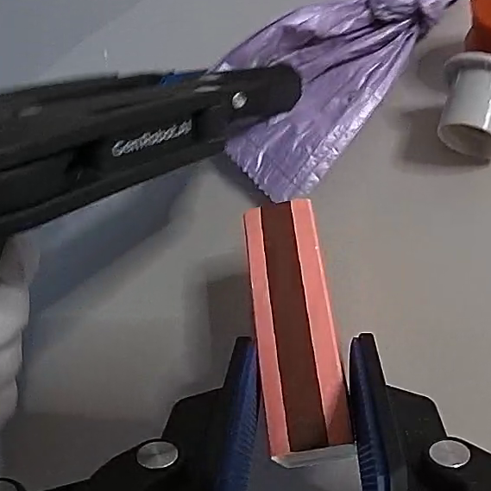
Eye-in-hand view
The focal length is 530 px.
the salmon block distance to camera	11.9 cm
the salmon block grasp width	1.8 cm
